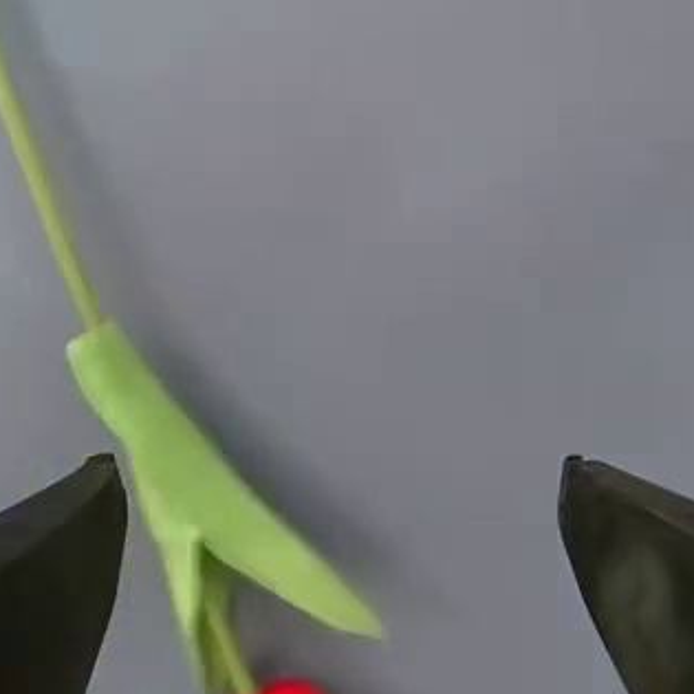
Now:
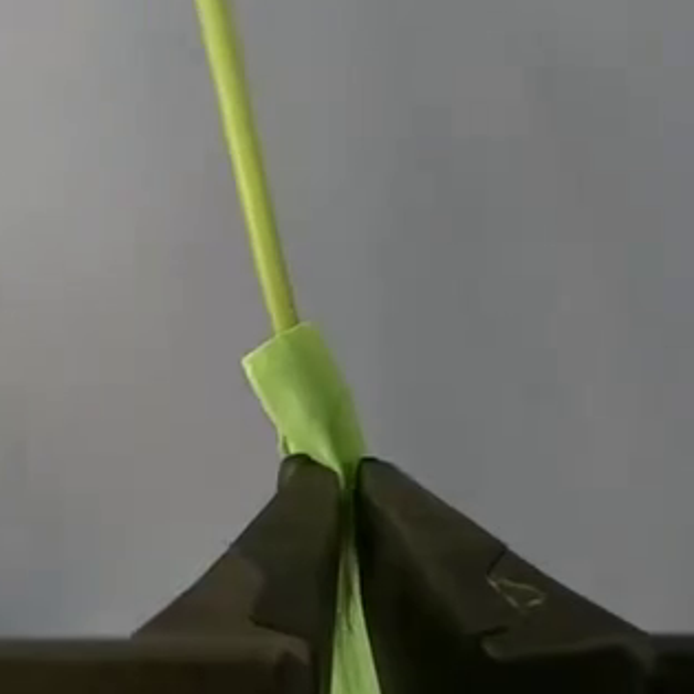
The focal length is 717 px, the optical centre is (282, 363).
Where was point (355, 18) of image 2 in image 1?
[428, 233]
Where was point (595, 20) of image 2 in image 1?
[596, 271]
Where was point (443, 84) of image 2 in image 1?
[484, 292]
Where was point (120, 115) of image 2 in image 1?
[226, 264]
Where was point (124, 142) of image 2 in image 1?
[224, 285]
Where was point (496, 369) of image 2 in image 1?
[489, 509]
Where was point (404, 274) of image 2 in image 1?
[430, 425]
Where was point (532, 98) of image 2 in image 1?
[545, 313]
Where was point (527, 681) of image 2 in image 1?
on the gripper
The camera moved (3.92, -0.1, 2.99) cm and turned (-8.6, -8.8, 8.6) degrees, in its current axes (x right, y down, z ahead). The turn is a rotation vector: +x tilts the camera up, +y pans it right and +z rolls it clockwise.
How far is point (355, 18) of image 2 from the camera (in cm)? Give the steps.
Same point in image 1: (428, 233)
Lens distortion: small
Without the rotation = (428, 233) rotated by (8.6, 8.8, -8.6) degrees = (524, 78)
Disparity in x = 524 - 355 = 169 px
Pixels from centre = 524 - 282 = 242 px
Depth = (focal length * move right - pixels from centre * move ahead) / disparity = (717 * 3.92 - 242 * 2.99) / 169 = (2810.64 - 723.58) / 169 = 2087.06 / 169 = 12.3 cm
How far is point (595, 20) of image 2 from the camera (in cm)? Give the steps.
Same point in image 1: (596, 271)
Lens distortion: small
Without the rotation = (596, 271) rotated by (8.6, 8.8, -8.6) degrees = (724, 84)
Disparity in x = 724 - 595 = 129 px
Pixels from centre = 724 - 282 = 442 px
Depth = (focal length * move right - pixels from centre * move ahead) / disparity = (717 * 3.92 - 442 * 2.99) / 129 = (2810.64 - 1321.58) / 129 = 1489.06 / 129 = 11.5 cm
